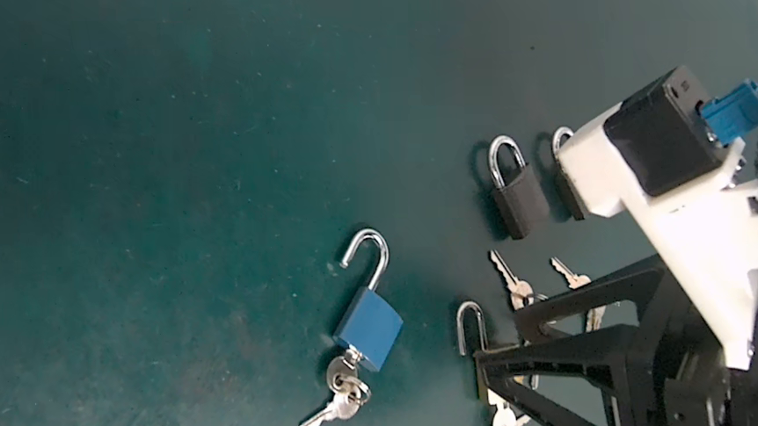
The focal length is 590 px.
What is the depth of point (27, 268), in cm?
18.8
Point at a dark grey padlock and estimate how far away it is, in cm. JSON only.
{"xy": [519, 198], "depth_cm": 31.7}
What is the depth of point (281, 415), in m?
0.23
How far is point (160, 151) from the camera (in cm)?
21.8
